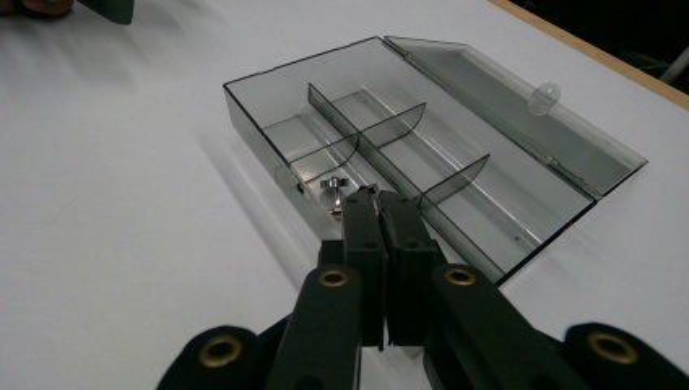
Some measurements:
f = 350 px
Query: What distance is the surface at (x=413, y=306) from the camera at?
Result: 7.7 cm
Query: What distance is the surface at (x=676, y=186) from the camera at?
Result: 25.7 cm
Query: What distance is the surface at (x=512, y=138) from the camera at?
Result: 20.9 cm
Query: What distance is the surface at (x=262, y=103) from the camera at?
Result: 23.7 cm
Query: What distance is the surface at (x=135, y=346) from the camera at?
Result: 16.3 cm
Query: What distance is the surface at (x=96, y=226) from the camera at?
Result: 19.8 cm
